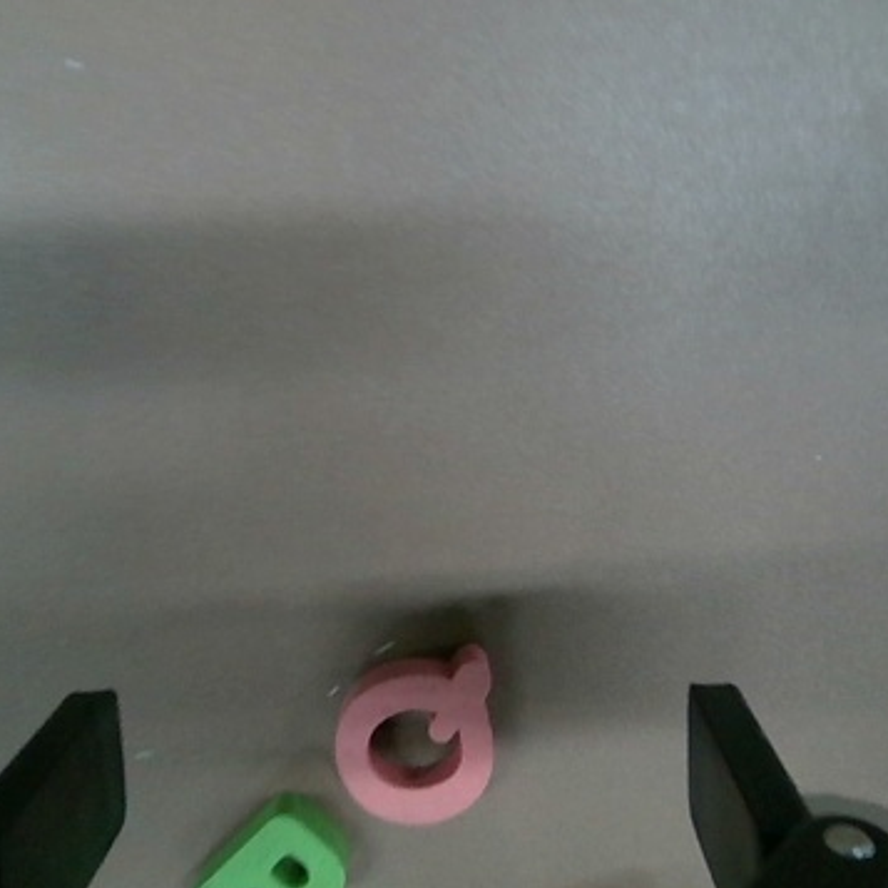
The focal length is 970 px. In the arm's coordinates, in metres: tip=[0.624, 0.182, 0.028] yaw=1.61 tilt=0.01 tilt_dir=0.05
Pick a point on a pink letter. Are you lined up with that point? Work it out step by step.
Pink letter: at (394, 792)
Spot straight below the gripper: (414, 624)
Gap right in the image ≈ -0.004 m
Gap up in the image ≈ -0.032 m
Image right, in the arm's axes = (cos(yaw), sin(yaw)) = (cos(1.61), sin(1.61)) = (-0.039, 0.999)
Image up, in the arm's axes = (-sin(yaw), cos(yaw)) = (-0.999, -0.039)
Move = gap right × image right + gap up × image up = -0.004 × (-0.039, 0.999) + (-0.032) × (-0.999, -0.039) = (0.032, -0.003) m
New position = tip + move = (0.624, 0.182) + (0.032, -0.003) = (0.656, 0.179) m
Distance to move = √(0.032² + (-0.003)²) = 0.032 m
Lined up (within 0.02 m)? 0.032 ≥ 0.02, so no
